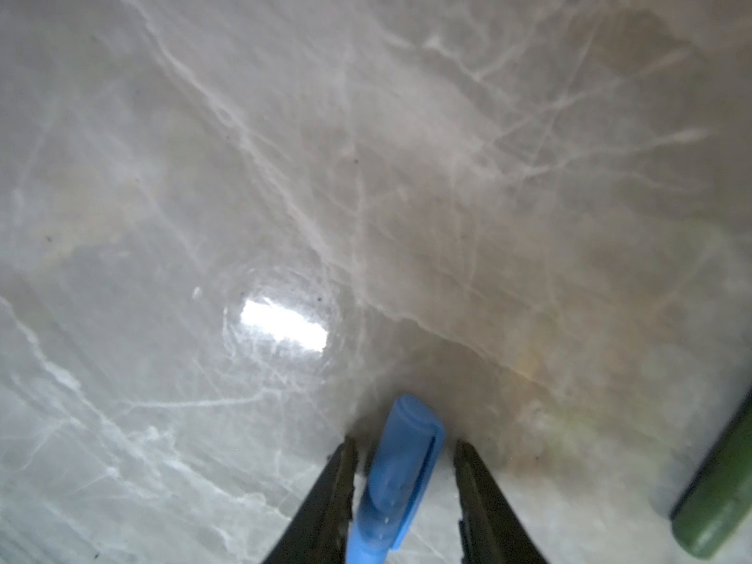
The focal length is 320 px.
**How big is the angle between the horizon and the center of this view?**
70°

